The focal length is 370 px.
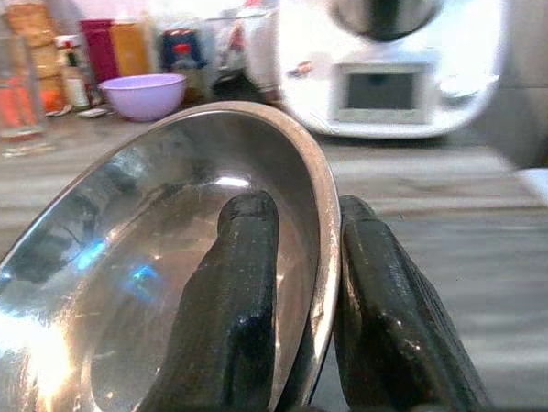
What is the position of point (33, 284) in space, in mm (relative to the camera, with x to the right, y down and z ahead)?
(-109, 36, 170)

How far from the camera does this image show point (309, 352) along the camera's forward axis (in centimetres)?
6.6

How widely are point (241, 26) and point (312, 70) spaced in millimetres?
244

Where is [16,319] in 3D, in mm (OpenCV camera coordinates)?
(-111, 49, 163)

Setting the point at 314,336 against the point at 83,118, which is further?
the point at 83,118

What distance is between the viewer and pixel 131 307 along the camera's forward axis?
0.17 metres

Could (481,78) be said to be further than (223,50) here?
No

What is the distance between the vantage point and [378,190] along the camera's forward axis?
1.169ft

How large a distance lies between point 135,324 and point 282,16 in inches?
18.68

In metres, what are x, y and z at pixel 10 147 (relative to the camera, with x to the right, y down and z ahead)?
(-0.351, -0.078, 0.501)

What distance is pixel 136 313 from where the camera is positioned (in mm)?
164

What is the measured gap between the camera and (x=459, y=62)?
1.446 ft

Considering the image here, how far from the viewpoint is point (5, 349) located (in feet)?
0.51

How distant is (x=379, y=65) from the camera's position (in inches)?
18.25

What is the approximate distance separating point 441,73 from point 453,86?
2.3 cm

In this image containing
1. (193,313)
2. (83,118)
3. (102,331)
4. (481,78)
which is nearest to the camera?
(193,313)

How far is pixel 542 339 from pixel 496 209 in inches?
5.83

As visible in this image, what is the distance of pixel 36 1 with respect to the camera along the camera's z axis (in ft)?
2.26

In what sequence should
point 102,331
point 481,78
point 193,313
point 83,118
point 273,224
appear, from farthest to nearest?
point 83,118
point 481,78
point 102,331
point 273,224
point 193,313

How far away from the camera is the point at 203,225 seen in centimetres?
17.3

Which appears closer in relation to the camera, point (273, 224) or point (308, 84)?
point (273, 224)

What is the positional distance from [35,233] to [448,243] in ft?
0.85

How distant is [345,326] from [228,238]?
2.8 centimetres
